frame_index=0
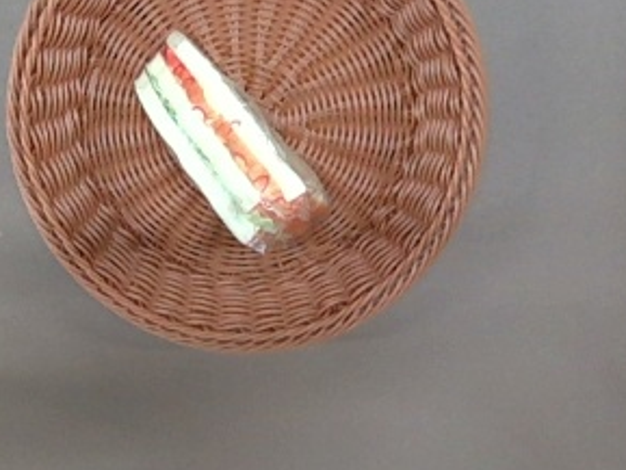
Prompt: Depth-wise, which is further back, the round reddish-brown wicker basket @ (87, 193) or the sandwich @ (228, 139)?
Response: round reddish-brown wicker basket

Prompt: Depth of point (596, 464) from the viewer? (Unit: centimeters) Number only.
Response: 65.4

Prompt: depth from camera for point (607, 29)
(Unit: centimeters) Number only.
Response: 58.2

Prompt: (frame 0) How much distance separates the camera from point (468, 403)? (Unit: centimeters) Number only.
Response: 63.5

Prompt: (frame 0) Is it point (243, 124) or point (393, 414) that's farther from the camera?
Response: point (393, 414)

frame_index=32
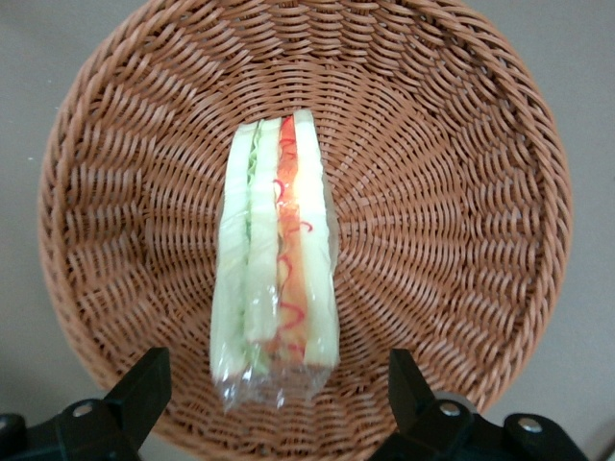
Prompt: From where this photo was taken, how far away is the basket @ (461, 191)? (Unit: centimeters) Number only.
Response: 24.7

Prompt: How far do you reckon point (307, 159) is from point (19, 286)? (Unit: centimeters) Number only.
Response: 22.7

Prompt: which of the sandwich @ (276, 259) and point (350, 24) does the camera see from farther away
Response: point (350, 24)

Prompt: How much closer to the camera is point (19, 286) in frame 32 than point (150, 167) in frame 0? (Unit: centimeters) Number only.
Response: 31.1

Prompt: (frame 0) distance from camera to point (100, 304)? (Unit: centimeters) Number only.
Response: 59.7

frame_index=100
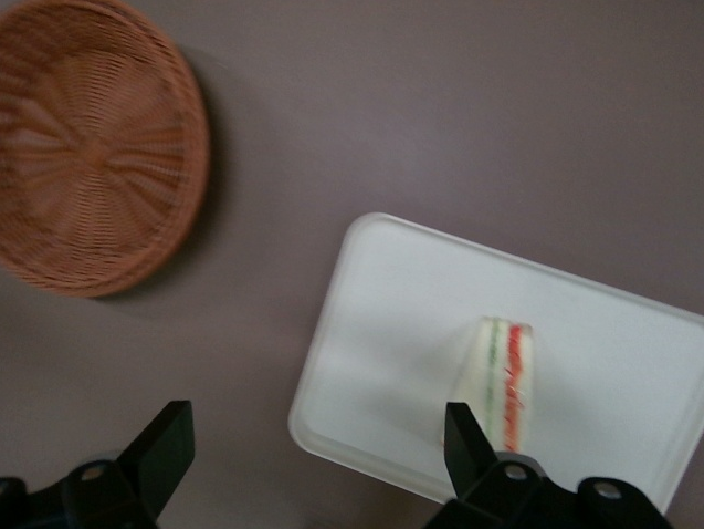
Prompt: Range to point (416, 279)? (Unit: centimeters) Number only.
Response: 43.3

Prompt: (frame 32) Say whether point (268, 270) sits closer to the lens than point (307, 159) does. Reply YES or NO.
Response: YES

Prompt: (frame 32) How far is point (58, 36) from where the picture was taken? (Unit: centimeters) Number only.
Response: 24.3

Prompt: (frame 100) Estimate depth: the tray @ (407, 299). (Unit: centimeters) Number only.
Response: 43.6

